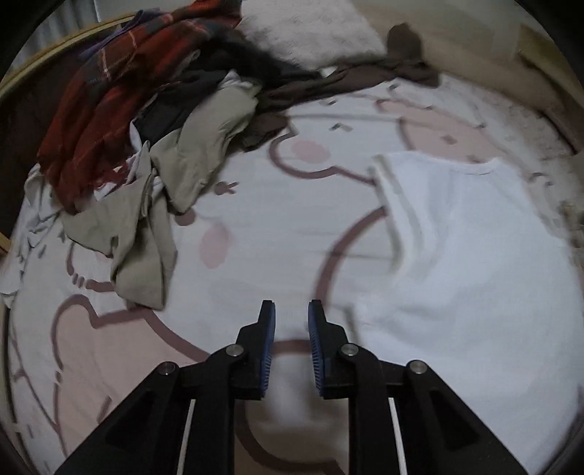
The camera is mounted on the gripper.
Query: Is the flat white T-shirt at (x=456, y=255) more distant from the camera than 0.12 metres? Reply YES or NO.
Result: YES
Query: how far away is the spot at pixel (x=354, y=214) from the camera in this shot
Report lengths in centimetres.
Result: 20.5 centimetres
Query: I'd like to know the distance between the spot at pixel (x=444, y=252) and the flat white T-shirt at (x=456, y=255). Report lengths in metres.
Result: 0.015 metres
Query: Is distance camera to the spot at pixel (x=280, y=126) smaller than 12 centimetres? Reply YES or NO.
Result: NO
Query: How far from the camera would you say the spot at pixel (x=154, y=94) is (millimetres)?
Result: 174 millimetres
